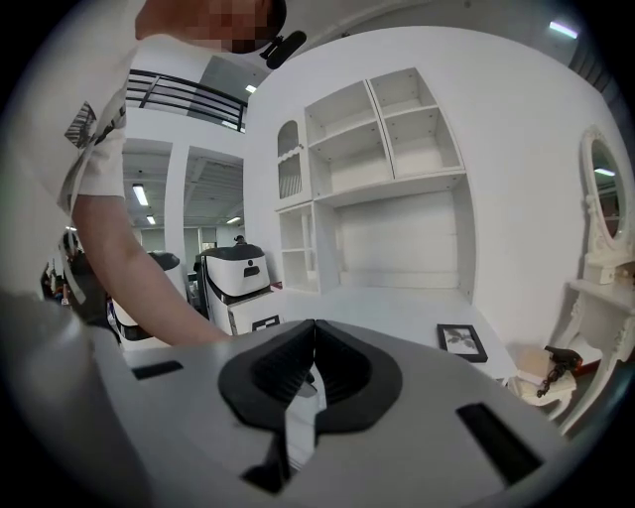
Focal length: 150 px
Of the point at [219, 211] and the point at [323, 162], the camera is farther from the point at [219, 211].
Of the point at [409, 156] and the point at [227, 176], the camera is farther from the point at [227, 176].
The point at [307, 116] appears at a camera distance of 0.74 m.
Going straight from the point at [227, 176] to the point at [323, 162] covers 2.56 m.
The range from the camera to the point at [414, 198] is 0.71 m.
The camera is separated from the point at [299, 166] by 0.78 m.
